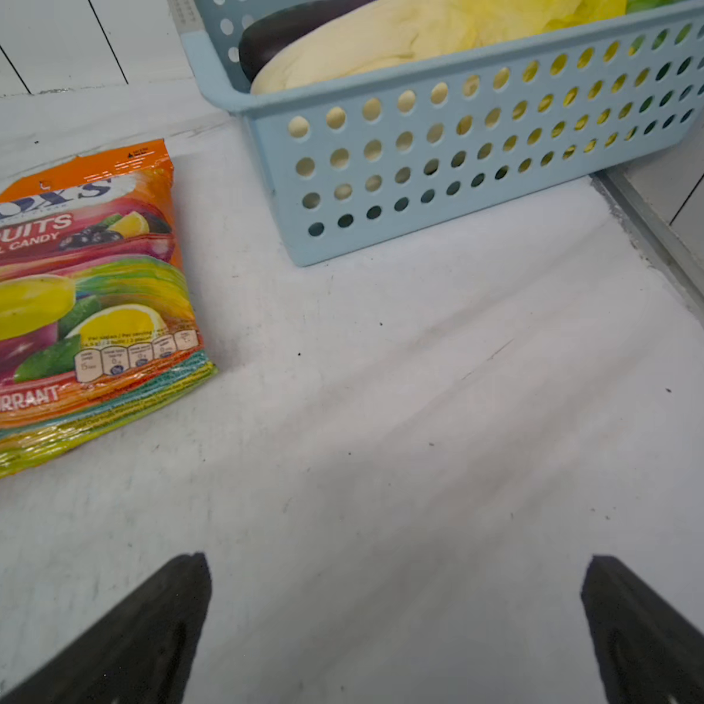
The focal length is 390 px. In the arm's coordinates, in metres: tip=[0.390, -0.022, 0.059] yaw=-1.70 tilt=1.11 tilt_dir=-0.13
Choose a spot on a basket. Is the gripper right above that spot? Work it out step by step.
Basket: pixel (393, 150)
Spot straight below the gripper: (396, 601)
Error right in the picture ≈ -0.002 m
Error up in the picture ≈ 0.153 m
Picture right, in the arm's axes = (cos(yaw), sin(yaw)) = (cos(-1.70), sin(-1.70)) = (-0.129, -0.992)
Picture up, in the arm's axes = (-sin(yaw), cos(yaw)) = (0.992, -0.129)
Move = error right × picture right + error up × picture up = -0.002 × (-0.129, -0.992) + 0.153 × (0.992, -0.129) = (0.152, -0.018) m
Goal = tip + move = (0.390, -0.022) + (0.152, -0.018) = (0.542, -0.040) m
Length of the move = √(0.152² + (-0.018)²) = 0.153 m
Lined up (within 0.02 m)? 0.153 ≥ 0.02, so no
